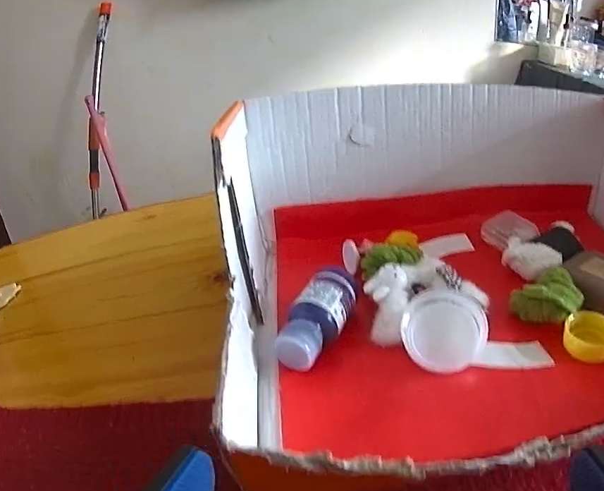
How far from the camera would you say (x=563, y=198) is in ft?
0.994

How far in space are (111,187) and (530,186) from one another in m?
1.313

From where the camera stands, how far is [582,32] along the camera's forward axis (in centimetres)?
103.5

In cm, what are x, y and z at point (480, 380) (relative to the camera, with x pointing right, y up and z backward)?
(8.1, -6.1, -17.9)

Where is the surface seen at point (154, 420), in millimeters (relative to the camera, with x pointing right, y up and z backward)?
(-76, -81, -193)

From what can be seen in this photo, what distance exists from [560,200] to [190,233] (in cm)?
31.3

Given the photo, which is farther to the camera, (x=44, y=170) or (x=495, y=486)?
(x=44, y=170)

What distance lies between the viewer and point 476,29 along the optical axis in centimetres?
115.5

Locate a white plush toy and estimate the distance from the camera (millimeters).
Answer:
(390, 295), 217 millimeters

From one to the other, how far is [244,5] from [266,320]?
115.4cm

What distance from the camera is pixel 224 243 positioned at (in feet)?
0.624

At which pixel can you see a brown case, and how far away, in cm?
[603,282], 20.2 cm

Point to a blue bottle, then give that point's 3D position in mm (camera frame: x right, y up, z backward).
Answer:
[318, 317], at (8, -35, -207)

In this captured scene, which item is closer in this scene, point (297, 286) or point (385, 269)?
point (385, 269)

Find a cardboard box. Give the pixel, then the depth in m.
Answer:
(249,457), 0.120 m

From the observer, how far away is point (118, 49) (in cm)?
114.5

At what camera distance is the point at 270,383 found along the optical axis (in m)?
0.199

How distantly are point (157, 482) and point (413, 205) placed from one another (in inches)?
10.31

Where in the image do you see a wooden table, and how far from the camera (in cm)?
(73, 316), 29.5 cm

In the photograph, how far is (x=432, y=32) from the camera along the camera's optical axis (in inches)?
46.01

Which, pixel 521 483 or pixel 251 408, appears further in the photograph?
pixel 251 408

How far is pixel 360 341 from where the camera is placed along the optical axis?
216 mm

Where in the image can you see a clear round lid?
(445, 330)
